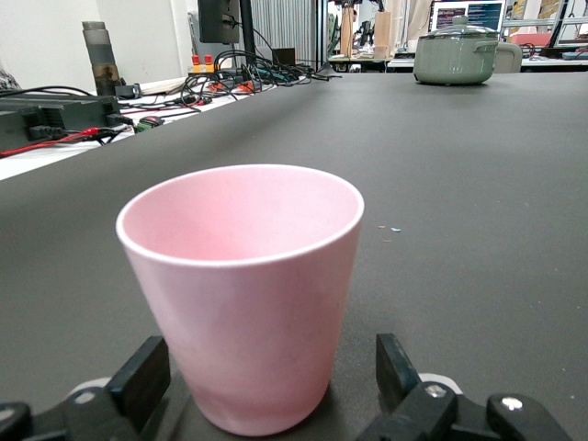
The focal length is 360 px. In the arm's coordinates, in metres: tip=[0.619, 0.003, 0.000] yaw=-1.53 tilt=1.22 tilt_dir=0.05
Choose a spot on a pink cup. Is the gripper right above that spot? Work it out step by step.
Pink cup: at (240, 250)
Going straight down, the gripper lands at: (274, 359)
Error right in the image ≈ -0.011 m
Error up in the image ≈ 0.010 m
Image right, in the arm's axes = (cos(yaw), sin(yaw)) = (cos(-1.53), sin(-1.53)) = (0.041, -0.999)
Image up, in the arm's axes = (-sin(yaw), cos(yaw)) = (0.999, 0.041)
Move = error right · image right + error up · image up = -0.011 · (0.041, -0.999) + 0.010 · (0.999, 0.041) = (0.010, 0.011) m
Target = tip + move = (0.619, 0.003) + (0.010, 0.011) = (0.629, 0.014) m
Length of the move = √(0.010² + 0.011²) = 0.015 m
Lined up (within 0.02 m)? 0.015 < 0.02, so yes
